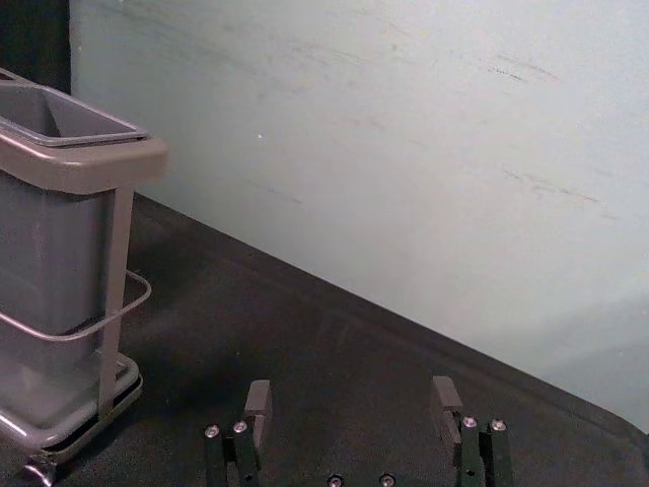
The spot at (356, 429) lies at roughly 0.281 m from the camera.
The camera is separated from the spot at (550, 216) by 0.630 m.
The distance between the camera and the spot at (558, 448) comes out to 0.320 m.
The spot at (193, 239) appears at a camera distance of 0.426 m.
